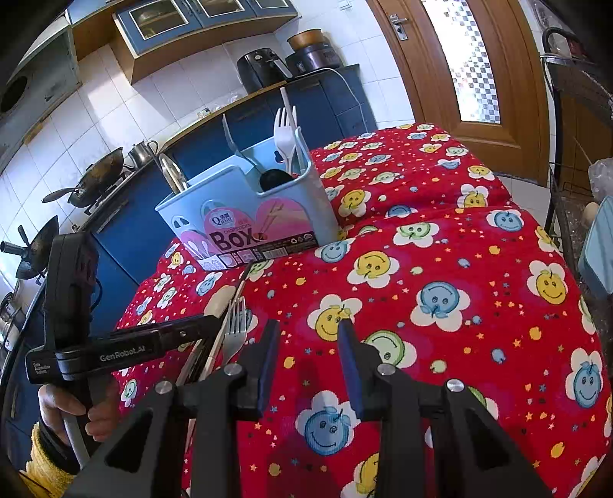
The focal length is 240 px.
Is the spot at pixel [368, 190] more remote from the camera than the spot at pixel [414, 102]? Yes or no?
no

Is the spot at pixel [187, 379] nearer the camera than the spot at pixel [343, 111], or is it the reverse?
the spot at pixel [187, 379]

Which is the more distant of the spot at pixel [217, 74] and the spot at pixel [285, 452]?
the spot at pixel [217, 74]

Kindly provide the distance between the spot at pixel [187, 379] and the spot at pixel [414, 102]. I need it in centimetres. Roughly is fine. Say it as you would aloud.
one hundred fifty-eight centimetres

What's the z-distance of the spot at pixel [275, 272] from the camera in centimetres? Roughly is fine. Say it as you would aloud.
twenty-three centimetres

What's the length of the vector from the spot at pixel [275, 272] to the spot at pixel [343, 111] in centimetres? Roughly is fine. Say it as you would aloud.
one hundred twenty-eight centimetres

